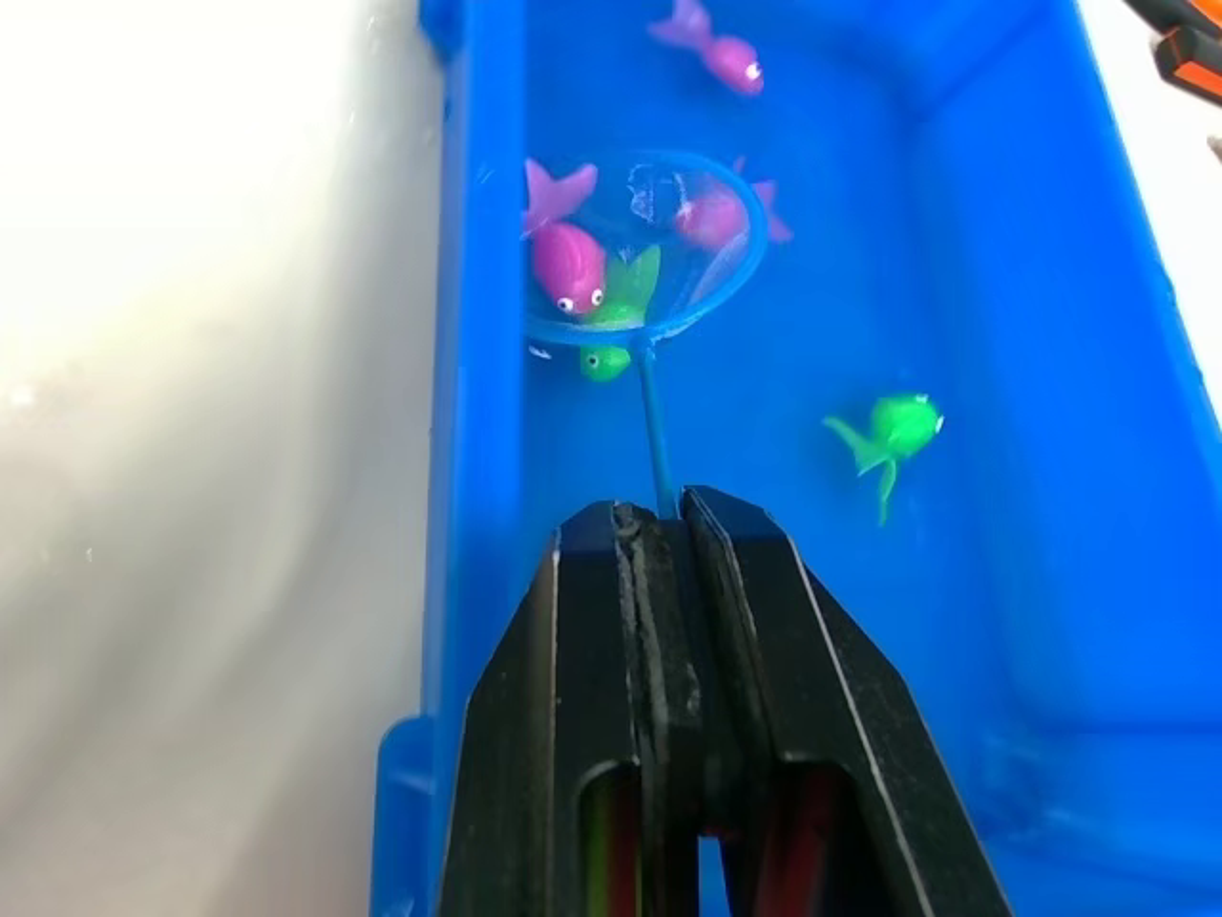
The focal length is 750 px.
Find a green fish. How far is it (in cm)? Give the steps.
Location: (905, 421)
Opposite edges: (858, 469), (942, 423)
Span in pixels = √((942 - 858)² + (469 - 423)²) = 96 px
Real span ≈ 3.0 cm
Distance = focal length · real span / span in pixels = 750 · 3.0 / 96 = 23.4 cm
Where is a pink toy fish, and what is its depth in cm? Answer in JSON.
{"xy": [566, 256], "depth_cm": 17.9}
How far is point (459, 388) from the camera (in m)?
0.114
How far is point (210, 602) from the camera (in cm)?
16.5
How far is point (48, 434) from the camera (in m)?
0.163
